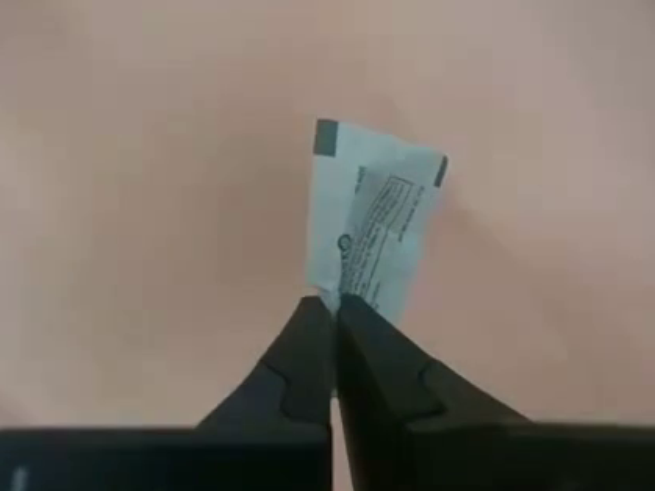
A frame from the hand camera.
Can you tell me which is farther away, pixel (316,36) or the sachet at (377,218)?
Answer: Pixel (316,36).
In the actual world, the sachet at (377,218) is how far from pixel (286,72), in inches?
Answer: Roughly 2.1 in.
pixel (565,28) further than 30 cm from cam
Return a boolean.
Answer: False
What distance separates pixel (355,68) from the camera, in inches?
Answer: Roughly 5.2 in.
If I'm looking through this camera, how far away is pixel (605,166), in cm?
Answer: Roughly 15.2 cm.
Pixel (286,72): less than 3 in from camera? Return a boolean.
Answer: False
